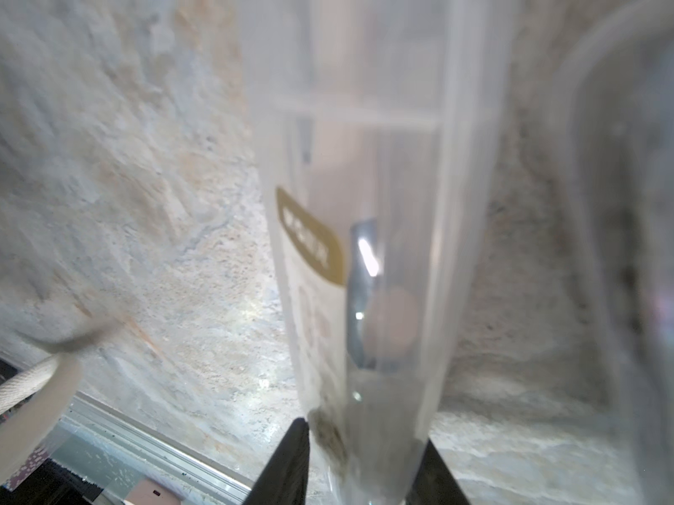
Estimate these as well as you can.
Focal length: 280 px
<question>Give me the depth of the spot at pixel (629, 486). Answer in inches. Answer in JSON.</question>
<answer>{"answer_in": 3.0}</answer>
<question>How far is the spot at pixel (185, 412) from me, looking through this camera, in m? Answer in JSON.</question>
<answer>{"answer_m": 0.192}</answer>
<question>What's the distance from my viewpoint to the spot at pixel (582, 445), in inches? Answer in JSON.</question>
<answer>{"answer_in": 3.0}</answer>
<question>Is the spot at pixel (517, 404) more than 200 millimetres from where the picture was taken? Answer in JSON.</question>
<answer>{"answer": false}</answer>
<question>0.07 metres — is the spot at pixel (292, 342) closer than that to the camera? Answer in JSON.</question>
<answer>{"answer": false}</answer>
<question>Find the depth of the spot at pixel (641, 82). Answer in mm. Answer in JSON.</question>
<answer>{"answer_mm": 41}</answer>
